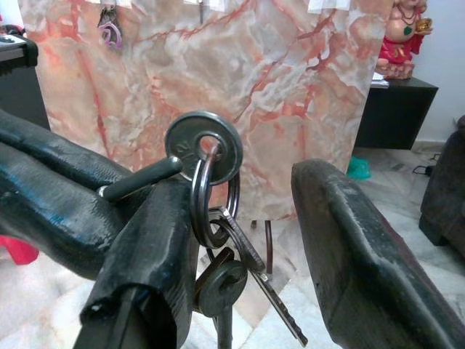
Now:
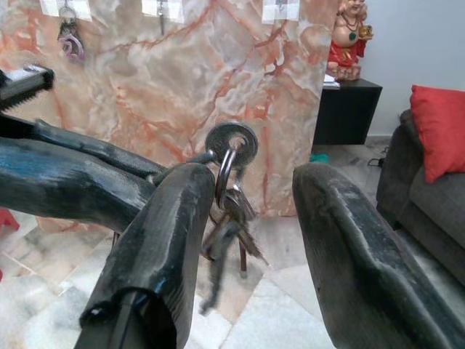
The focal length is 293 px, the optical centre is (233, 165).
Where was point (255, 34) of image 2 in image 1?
[299, 24]
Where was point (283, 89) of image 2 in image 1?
[326, 85]
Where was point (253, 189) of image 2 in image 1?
[286, 189]
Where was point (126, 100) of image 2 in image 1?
[161, 90]
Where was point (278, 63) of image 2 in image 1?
[322, 57]
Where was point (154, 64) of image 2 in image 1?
[191, 54]
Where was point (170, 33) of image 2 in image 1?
[209, 22]
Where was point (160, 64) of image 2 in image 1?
[197, 54]
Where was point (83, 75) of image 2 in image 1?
[121, 63]
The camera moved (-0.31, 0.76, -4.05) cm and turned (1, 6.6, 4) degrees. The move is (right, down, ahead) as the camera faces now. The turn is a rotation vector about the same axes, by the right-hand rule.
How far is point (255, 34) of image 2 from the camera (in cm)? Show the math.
Match in image 1: (299, 24)
Lens distortion: small
With the camera's turn undone = (299, 24) rotated by (-1, -6.6, -4) degrees = (254, 30)
Shift in y = 30 − 34 = -4 px, too small to triangulate
Depth by eye ≈ 81.3 cm
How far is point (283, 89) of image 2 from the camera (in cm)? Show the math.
Match in image 1: (326, 85)
Lens distortion: small
With the camera's turn undone = (326, 85) rotated by (-1, -6.6, -4) degrees = (284, 88)
Shift in x = 284 − 283 = 1 px, too small to triangulate
Depth by eye ≈ 89.1 cm
